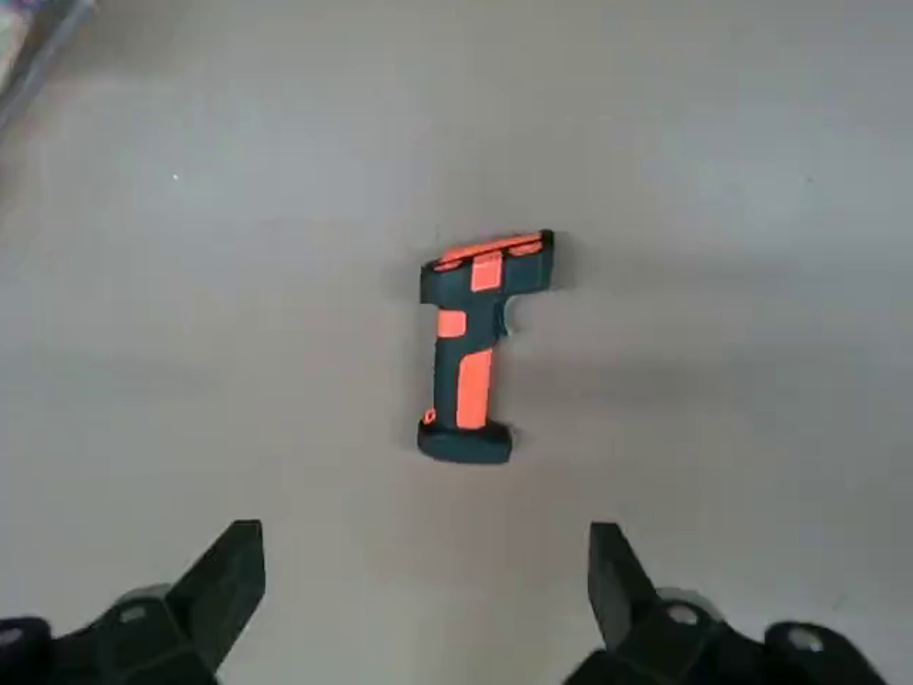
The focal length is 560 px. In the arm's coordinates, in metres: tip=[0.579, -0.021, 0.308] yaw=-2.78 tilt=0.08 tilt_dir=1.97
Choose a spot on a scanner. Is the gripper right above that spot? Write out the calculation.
Scanner: pixel (471, 343)
Where the gripper would land: (453, 343)
Gap right in the image ≈ 0.014 m
Gap up in the image ≈ 0.000 m
Image right, in the arm's axes = (cos(yaw), sin(yaw)) = (cos(-2.78), sin(-2.78)) = (-0.935, -0.354)
Image up, in the arm's axes = (-sin(yaw), cos(yaw)) = (0.354, -0.935)
Move = gap right × image right + gap up × image up = 0.014 × (-0.935, -0.354) + 0.000 × (0.354, -0.935) = (-0.013, -0.005) m
Target = tip + move = (0.579, -0.021) + (-0.013, -0.005) = (0.566, -0.026) m
Length of the move = √((-0.013)² + (-0.005)²) = 0.014 m
Lined up (within 0.02 m)? 0.014 < 0.02, so yes
